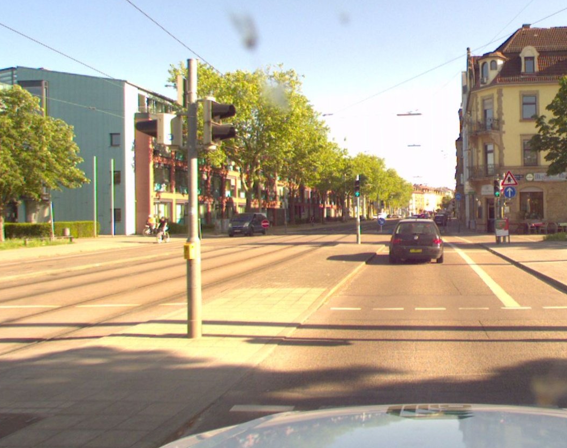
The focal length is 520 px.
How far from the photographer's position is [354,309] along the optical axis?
28.1 ft

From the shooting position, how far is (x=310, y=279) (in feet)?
39.5

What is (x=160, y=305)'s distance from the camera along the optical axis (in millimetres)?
10029

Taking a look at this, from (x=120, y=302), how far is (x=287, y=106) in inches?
1673

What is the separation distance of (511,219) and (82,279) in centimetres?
3081

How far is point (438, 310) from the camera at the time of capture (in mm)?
8025

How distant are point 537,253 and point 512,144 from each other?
73.5ft

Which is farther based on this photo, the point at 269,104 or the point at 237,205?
the point at 237,205

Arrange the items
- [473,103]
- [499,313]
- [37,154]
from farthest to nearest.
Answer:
[473,103] → [37,154] → [499,313]

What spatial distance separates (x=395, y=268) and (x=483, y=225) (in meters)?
27.0

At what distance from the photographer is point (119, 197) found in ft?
163

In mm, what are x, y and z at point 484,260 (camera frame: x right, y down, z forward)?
(6600, 1236, 16068)

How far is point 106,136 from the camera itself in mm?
50121

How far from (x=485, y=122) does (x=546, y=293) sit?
109 ft

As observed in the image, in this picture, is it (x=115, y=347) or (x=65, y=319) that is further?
(x=65, y=319)

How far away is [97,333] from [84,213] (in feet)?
148

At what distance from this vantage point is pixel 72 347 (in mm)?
7067

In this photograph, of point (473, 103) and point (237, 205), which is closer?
point (473, 103)

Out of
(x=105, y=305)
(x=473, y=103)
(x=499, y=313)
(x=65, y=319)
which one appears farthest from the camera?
(x=473, y=103)

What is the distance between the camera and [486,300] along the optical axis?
872 centimetres

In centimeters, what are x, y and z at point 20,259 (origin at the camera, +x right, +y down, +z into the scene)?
(-1073, 146, 2637)

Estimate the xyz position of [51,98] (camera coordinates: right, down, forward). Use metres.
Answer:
(-18.96, -10.87, 51.65)

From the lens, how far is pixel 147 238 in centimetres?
4591
